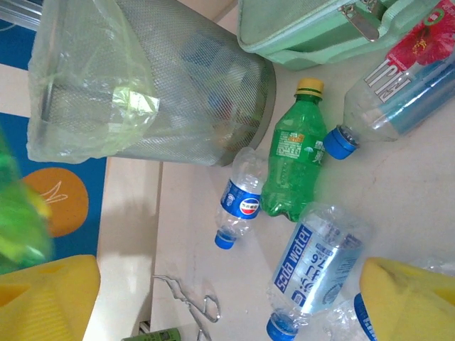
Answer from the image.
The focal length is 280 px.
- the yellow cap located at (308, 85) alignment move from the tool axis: 3 in to the right / 1 in up
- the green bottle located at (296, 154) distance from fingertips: 9 in
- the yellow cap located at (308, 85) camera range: 12 in
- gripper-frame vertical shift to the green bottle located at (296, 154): 2 in down
